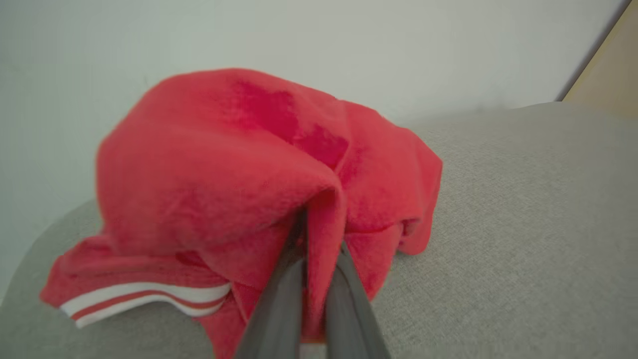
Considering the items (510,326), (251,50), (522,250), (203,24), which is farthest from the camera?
(251,50)

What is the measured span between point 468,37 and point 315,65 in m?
0.289

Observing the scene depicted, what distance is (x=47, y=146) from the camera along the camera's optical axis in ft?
0.869

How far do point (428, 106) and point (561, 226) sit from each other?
1.252 feet

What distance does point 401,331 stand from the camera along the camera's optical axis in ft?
0.353

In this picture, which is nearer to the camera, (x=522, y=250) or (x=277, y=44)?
(x=522, y=250)

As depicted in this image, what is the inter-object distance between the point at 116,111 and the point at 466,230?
369mm

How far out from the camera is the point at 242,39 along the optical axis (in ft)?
0.917

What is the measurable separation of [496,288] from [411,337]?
0.057m

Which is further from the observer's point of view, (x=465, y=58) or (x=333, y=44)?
(x=465, y=58)

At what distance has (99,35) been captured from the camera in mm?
225

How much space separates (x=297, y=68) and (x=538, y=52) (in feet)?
1.941

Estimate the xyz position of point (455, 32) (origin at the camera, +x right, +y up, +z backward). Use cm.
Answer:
(23.1, 27.4, -38.7)

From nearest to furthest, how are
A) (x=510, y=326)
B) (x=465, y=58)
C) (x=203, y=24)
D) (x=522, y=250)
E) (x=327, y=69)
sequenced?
(x=510, y=326)
(x=522, y=250)
(x=203, y=24)
(x=327, y=69)
(x=465, y=58)

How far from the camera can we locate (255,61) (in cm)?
30.0

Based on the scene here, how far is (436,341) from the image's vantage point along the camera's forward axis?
0.105 m

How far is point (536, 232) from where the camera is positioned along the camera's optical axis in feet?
0.502

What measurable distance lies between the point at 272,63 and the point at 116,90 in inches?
7.12

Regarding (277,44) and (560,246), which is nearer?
(560,246)

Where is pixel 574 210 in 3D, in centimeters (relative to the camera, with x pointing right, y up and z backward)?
(19.4, -0.9, -17.0)

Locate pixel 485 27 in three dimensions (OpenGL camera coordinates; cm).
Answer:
(29.6, 29.9, -40.4)

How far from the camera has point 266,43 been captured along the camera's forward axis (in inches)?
11.52

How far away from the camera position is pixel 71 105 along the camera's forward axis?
0.824 feet
